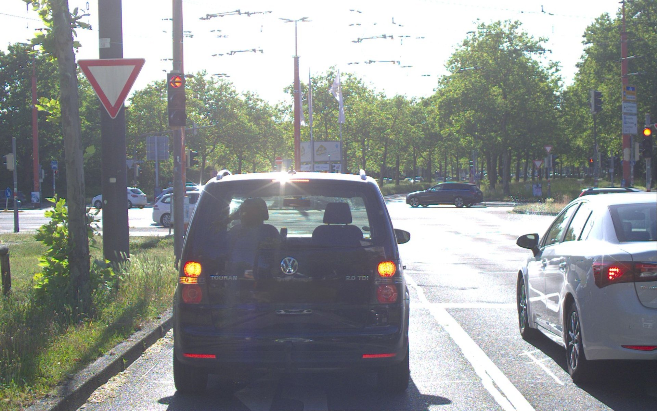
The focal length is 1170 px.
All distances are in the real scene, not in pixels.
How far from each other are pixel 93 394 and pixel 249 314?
124 cm

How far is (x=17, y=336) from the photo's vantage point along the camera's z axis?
31.4 feet

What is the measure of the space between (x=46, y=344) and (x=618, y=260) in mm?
4639

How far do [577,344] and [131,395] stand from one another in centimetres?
356

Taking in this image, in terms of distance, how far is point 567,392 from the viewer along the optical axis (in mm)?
8837

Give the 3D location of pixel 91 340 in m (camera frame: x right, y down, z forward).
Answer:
(-2.07, 1.22, 10.33)

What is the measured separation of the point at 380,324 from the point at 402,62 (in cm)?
2886

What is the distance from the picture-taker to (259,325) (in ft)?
26.1

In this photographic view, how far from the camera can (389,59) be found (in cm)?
3655

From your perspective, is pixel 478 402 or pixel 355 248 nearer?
pixel 478 402

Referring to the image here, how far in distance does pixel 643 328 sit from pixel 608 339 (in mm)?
329

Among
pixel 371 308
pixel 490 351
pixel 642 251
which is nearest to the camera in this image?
pixel 371 308

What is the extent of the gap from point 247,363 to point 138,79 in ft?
23.8

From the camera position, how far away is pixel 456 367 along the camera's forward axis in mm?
9952

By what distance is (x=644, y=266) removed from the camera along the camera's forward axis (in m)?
8.23

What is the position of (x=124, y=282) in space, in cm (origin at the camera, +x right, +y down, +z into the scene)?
(-225, 90, 1307)

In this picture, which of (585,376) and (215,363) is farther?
(585,376)

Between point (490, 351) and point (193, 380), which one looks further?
point (490, 351)

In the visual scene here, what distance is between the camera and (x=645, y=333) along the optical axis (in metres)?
8.15

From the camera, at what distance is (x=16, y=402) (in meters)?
7.44

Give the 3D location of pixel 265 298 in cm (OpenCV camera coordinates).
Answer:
(-42, 67, 807)

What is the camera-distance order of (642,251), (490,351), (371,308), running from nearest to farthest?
(371,308) → (642,251) → (490,351)

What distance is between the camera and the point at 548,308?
35.0 feet
